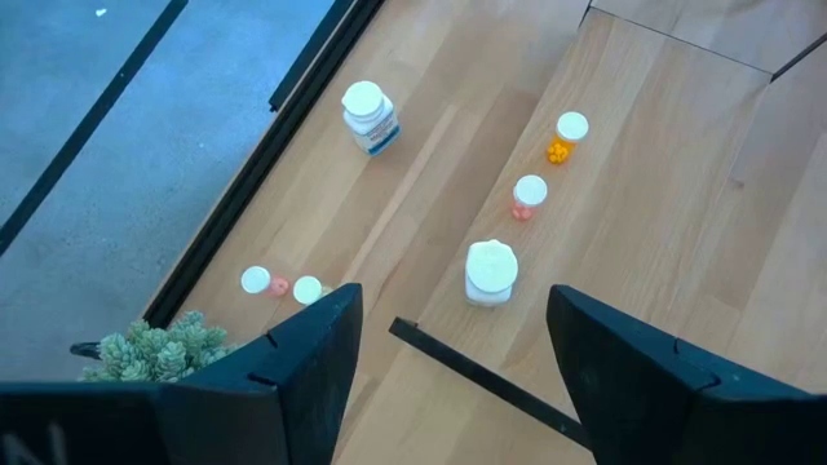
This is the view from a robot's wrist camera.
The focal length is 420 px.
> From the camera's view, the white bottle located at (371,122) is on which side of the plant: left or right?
Right.
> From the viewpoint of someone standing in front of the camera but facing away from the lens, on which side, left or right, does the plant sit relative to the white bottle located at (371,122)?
Left.
